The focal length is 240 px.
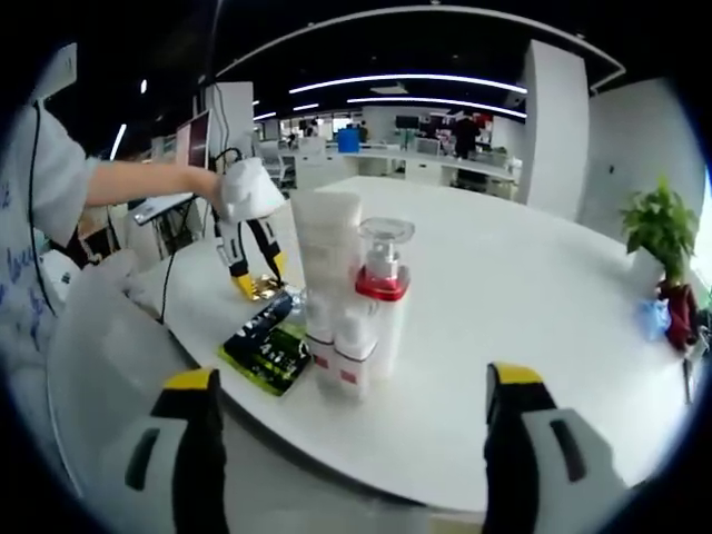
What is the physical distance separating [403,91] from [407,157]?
11.310 ft

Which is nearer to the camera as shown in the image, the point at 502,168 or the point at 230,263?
the point at 230,263

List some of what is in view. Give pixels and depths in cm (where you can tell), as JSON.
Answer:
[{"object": "white tube", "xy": [328, 267], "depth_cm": 17.9}, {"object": "potted plant", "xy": [656, 234]}]

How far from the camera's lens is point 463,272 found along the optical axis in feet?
1.32

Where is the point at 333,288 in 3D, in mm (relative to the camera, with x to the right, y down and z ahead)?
(-16, 17, 175)

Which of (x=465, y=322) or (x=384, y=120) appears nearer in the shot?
(x=465, y=322)

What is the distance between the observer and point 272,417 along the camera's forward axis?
18.5 centimetres

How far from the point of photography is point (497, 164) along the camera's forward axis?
2.78 meters

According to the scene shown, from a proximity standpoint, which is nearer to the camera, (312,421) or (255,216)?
(312,421)

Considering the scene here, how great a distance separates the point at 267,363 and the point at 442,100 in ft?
18.99

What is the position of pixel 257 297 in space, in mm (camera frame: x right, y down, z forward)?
(-151, 50, 343)

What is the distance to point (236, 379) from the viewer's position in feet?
0.72

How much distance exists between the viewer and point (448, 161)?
228.5cm

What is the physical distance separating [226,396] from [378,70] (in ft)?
17.07

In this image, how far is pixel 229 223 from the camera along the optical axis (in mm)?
269

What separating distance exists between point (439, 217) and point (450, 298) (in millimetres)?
385

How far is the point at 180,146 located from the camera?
1.990 ft

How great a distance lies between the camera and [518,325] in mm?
275
